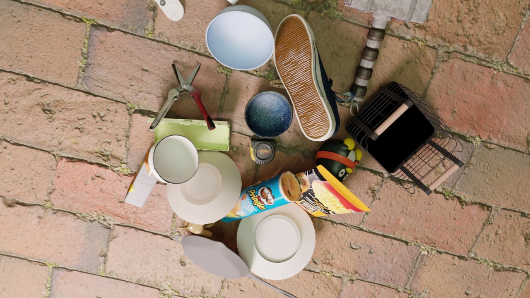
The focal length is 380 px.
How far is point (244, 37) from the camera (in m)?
0.80
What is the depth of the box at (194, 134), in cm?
92.1
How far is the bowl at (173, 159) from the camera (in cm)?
88.7
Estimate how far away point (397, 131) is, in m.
0.82
